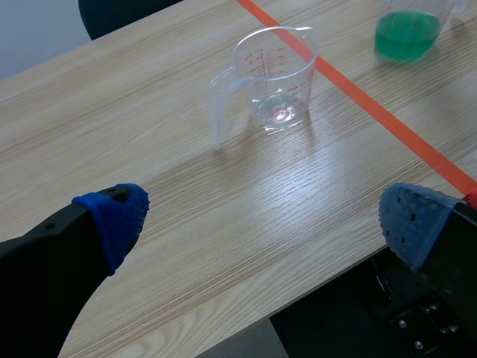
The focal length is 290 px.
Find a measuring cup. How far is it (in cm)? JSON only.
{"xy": [261, 61], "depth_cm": 35.6}
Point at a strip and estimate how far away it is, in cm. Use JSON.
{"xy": [422, 149], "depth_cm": 31.3}
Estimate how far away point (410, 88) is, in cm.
36.1
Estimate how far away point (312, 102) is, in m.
0.38
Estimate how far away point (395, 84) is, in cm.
36.9
